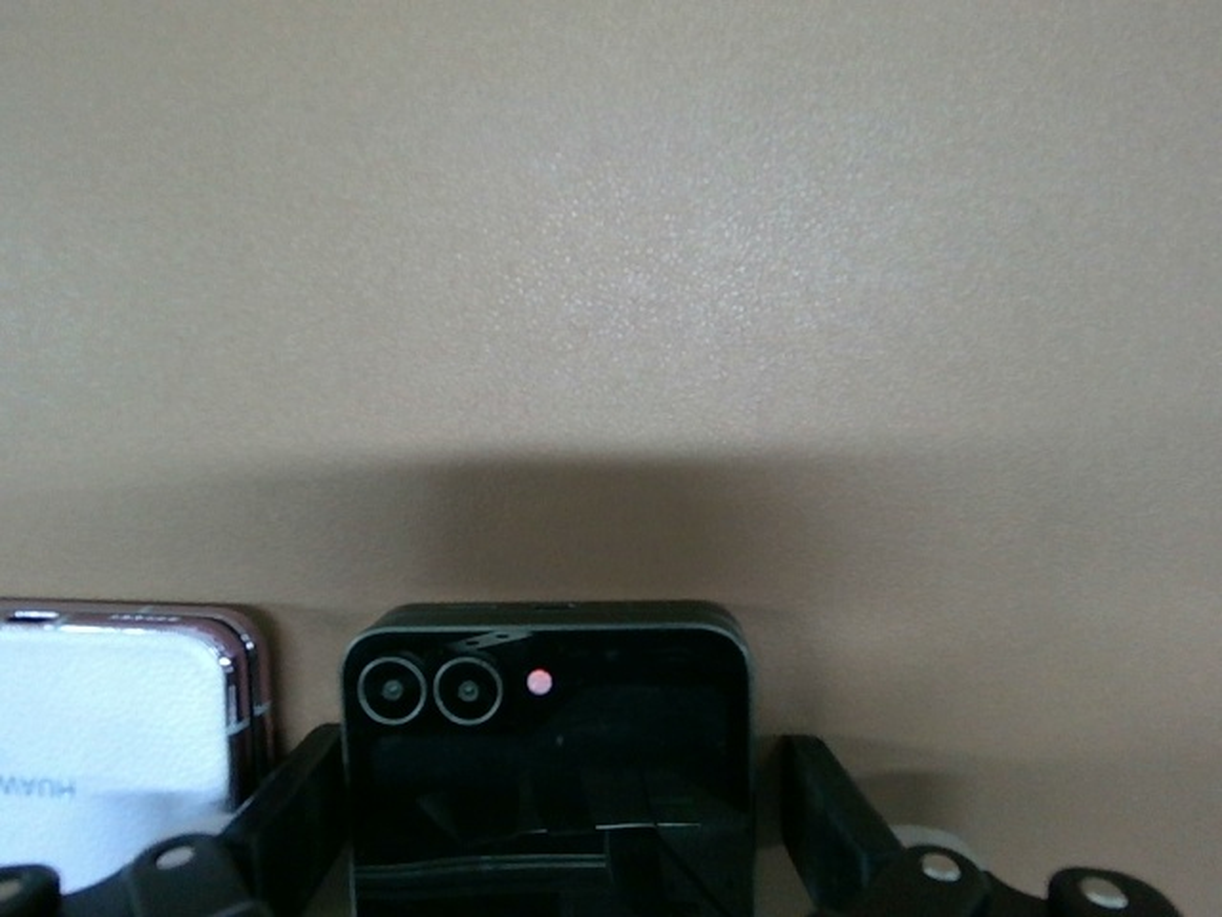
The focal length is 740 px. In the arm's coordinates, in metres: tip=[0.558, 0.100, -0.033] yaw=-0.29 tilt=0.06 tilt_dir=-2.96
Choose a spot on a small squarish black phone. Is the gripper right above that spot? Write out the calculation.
Small squarish black phone: at (550, 755)
Spot straight below the gripper: (570, 746)
Gap right in the picture ~ 0.002 m
Gap up in the picture ~ 0.018 m
Picture right, in the arm's axes = (cos(yaw), sin(yaw)) = (cos(-0.29), sin(-0.29)) = (0.958, -0.286)
Picture up, in the arm's axes = (-sin(yaw), cos(yaw)) = (0.286, 0.958)
Move = gap right * picture right + gap up * picture up = 0.002 * (0.958, -0.286) + 0.018 * (0.286, 0.958) = (0.007, 0.017) m
Target = tip + move = (0.558, 0.100) + (0.007, 0.017) = (0.565, 0.117) m
Length of the move = sqrt(0.007**2 + 0.017**2) = 0.018 m
Lined up (within 0.02 m)? 0.018 < 0.02, so yes
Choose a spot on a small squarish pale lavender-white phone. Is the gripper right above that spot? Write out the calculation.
Small squarish pale lavender-white phone: at (113, 726)
Spot straight below the gripper: (570, 746)
Gap right in the picture ~ -0.076 m
Gap up in the picture ~ 0.022 m
Picture right, in the arm's axes = (cos(yaw), sin(yaw)) = (cos(-0.29), sin(-0.29)) = (0.958, -0.286)
Picture up, in the arm's axes = (-sin(yaw), cos(yaw)) = (0.286, 0.958)
Move = gap right * picture right + gap up * picture up = -0.076 * (0.958, -0.286) + 0.022 * (0.286, 0.958) = (-0.067, 0.043) m
Target = tip + move = (0.558, 0.100) + (-0.067, 0.043) = (0.491, 0.143) m
Length of the move = sqrt((-0.067)**2 + 0.043**2) = 0.080 m
Lined up (within 0.02 m)? 0.080 >= 0.02, so no
